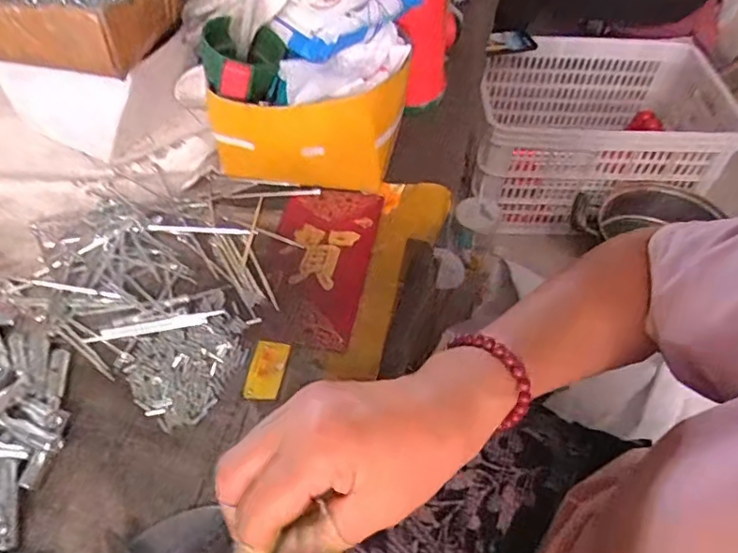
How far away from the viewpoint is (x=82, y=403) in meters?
0.381

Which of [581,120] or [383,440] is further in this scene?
[581,120]

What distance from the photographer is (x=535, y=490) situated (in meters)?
0.460

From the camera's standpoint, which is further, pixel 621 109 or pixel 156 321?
pixel 621 109

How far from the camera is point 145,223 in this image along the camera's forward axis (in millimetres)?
466

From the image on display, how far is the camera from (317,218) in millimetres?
483

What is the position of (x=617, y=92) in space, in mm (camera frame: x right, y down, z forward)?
(638, -473, 1389)

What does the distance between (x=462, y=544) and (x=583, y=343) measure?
208 millimetres

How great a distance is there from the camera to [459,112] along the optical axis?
3.203 ft

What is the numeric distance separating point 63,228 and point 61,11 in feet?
0.576

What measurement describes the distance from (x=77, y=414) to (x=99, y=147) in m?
0.285

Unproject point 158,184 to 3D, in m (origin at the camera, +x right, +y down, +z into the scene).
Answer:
(-0.198, -0.087, 0.517)

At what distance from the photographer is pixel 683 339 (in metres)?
0.329

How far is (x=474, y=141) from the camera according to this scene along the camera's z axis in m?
1.082

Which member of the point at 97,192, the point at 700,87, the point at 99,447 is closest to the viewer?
the point at 99,447

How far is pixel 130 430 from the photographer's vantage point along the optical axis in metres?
0.368

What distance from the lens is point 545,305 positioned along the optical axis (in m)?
0.369

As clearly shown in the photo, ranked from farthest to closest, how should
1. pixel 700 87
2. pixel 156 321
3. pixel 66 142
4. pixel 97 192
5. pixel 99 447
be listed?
pixel 700 87 > pixel 66 142 > pixel 97 192 > pixel 156 321 > pixel 99 447

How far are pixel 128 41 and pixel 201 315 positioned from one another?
24.2 cm

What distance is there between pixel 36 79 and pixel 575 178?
994 millimetres

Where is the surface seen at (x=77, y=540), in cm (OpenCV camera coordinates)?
(-17.2, 15.5, 32.4)

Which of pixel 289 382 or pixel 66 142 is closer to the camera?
pixel 289 382

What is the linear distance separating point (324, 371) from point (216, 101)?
0.239m
